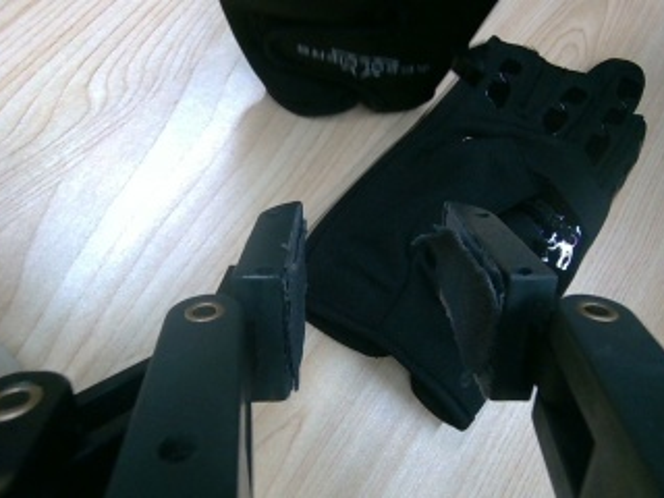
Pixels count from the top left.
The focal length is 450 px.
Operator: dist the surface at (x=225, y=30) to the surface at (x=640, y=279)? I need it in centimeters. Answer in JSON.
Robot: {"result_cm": 23.7}
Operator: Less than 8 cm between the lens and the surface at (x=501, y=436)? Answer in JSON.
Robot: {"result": false}
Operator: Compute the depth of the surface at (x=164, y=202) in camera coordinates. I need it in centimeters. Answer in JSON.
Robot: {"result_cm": 19.0}
